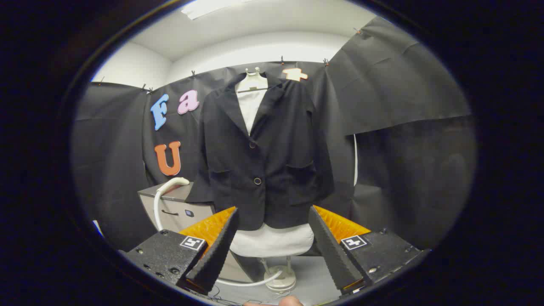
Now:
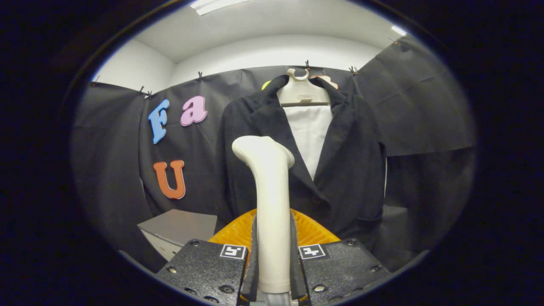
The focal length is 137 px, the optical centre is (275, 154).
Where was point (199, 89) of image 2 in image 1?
[193, 85]
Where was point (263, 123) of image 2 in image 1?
[222, 102]
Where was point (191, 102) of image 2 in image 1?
[186, 95]
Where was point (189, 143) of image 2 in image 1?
[185, 127]
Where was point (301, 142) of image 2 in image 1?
[245, 112]
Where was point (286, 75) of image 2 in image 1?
[245, 73]
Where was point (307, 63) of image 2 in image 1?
[281, 59]
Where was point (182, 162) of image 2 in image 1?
[178, 143]
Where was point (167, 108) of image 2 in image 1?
[166, 101]
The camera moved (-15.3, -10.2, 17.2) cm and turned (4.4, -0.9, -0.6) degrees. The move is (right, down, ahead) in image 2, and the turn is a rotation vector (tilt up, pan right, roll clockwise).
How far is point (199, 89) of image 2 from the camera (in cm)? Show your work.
Same point in image 1: (193, 85)
Lens distortion: too large to triangulate
Depth ≈ 74.1 cm
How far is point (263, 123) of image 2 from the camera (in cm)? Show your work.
Same point in image 1: (222, 102)
Lens distortion: too large to triangulate
Depth ≈ 27.0 cm
